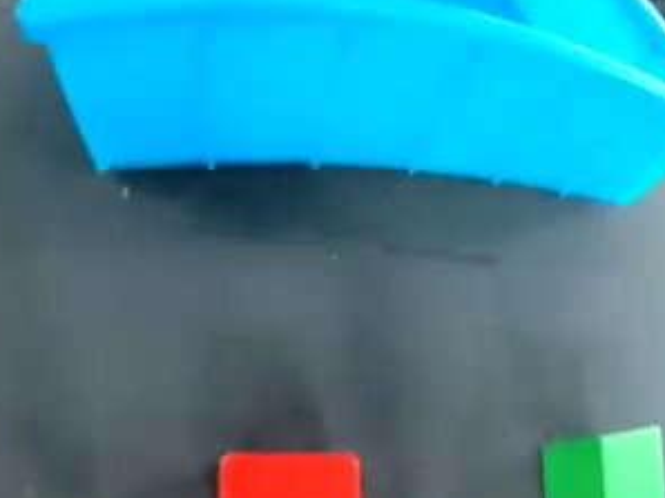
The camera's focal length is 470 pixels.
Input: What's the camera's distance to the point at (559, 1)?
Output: about 215 mm
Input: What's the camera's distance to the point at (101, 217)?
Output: about 137 mm
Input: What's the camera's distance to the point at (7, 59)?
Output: about 168 mm
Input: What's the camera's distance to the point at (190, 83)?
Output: about 119 mm
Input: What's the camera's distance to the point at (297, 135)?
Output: about 146 mm
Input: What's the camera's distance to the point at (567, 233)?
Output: about 175 mm
